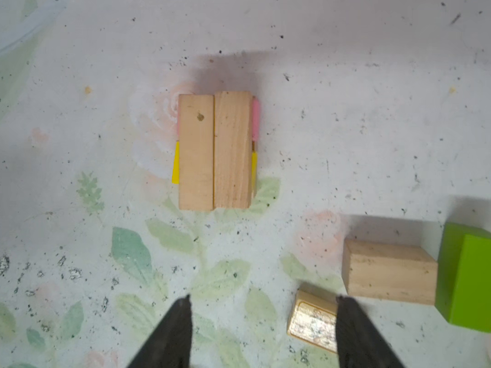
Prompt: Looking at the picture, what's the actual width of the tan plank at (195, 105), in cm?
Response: 2.4 centimeters.

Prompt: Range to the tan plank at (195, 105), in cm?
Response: 21.1 centimeters.

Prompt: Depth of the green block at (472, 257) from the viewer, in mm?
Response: 212 millimeters.

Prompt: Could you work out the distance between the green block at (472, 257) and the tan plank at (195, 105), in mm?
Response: 214 millimeters.

